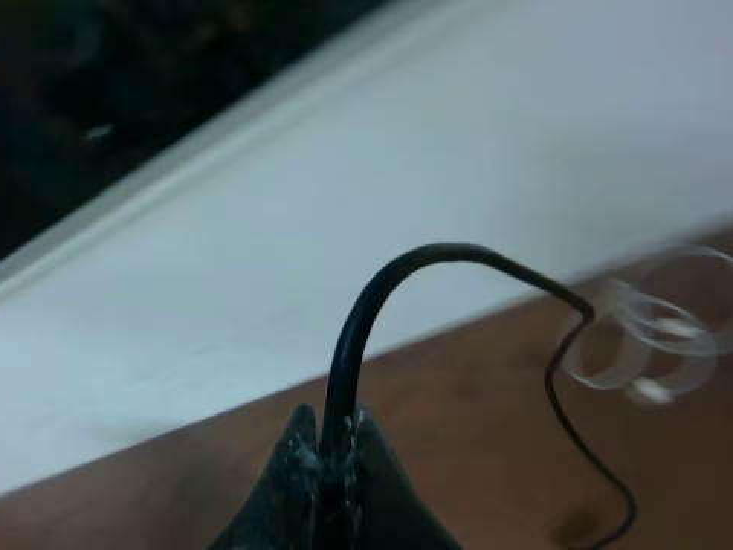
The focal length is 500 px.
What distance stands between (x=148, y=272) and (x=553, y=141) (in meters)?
0.452

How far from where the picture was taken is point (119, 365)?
2.199ft

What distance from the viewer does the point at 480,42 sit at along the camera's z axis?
417 millimetres

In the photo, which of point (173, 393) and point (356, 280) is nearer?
point (356, 280)

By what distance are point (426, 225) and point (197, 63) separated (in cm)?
107.6

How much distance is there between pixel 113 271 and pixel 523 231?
466mm

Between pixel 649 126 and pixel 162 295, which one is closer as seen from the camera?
pixel 649 126

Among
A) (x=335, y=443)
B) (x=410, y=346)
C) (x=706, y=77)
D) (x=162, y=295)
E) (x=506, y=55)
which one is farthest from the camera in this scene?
(x=410, y=346)

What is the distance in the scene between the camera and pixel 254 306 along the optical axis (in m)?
0.609

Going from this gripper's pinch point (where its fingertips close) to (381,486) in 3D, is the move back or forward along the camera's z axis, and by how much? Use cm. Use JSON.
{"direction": "back", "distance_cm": 2.7}

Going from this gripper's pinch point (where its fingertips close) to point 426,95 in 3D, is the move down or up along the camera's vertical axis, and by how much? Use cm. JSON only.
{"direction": "up", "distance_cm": 19.3}

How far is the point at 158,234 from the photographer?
0.519 m

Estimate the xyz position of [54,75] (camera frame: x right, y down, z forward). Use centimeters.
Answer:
(-85.4, -54.7, 127.0)

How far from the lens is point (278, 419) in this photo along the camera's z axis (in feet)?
2.359

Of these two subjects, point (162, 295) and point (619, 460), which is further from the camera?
point (162, 295)

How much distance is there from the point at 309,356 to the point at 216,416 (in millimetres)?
219

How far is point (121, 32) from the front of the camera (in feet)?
4.104

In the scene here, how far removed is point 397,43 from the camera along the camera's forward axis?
41.8 centimetres

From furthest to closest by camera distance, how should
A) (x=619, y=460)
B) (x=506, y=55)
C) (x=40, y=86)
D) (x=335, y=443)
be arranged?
1. (x=40, y=86)
2. (x=619, y=460)
3. (x=506, y=55)
4. (x=335, y=443)

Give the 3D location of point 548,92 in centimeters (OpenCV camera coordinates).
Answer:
(16.0, -16.2, 45.3)

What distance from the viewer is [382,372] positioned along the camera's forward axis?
0.688 m

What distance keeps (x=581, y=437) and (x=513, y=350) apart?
126 mm

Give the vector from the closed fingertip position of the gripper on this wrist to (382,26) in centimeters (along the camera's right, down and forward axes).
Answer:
(2.3, -25.0, 33.8)

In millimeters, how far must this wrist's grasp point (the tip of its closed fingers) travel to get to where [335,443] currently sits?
17

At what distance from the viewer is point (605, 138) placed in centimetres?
49.1

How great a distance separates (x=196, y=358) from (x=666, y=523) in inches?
21.68

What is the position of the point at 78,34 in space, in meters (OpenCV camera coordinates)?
(-0.763, -0.639, 1.237)
